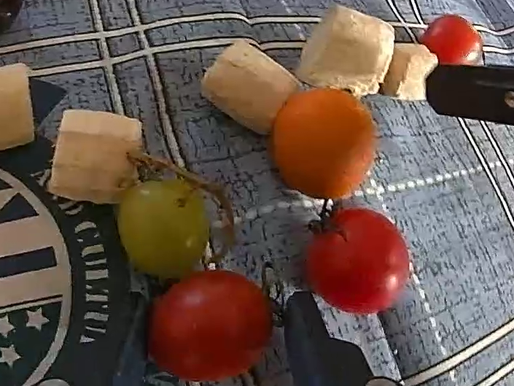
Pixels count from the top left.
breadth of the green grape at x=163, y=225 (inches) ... 1.0
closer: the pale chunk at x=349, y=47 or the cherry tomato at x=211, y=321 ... cherry tomato
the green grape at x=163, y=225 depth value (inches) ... 4.6
